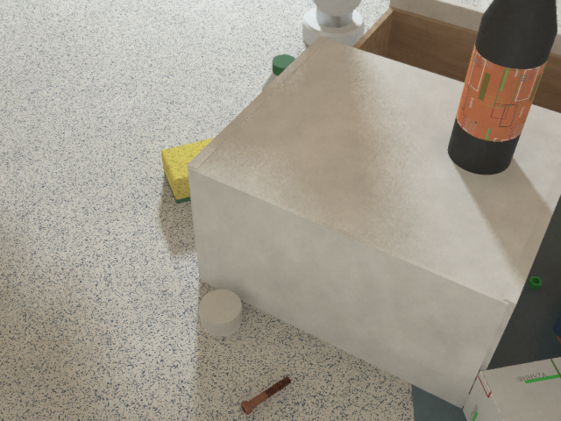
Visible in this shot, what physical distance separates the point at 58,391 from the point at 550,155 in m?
0.523

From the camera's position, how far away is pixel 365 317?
2.012 feet

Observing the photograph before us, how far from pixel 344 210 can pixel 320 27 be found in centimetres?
54.9

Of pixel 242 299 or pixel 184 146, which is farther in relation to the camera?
pixel 184 146

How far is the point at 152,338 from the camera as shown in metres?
0.675

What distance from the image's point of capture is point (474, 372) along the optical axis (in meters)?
0.582

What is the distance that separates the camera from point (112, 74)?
3.284 ft

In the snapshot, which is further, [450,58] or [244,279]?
[450,58]

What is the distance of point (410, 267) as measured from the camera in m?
0.539

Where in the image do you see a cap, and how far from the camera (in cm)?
[220, 312], 67.2 cm

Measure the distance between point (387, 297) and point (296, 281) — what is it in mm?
96

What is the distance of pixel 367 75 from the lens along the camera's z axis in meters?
0.721

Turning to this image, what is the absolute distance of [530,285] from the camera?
729 millimetres

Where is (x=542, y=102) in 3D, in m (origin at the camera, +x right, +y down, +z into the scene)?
(0.346, -0.143, 0.874)

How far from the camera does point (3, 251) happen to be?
2.470 feet

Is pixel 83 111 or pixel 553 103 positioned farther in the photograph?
pixel 83 111

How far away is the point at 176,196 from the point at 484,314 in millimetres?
410

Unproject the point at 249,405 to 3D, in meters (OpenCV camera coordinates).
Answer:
(-0.029, 0.181, 0.613)
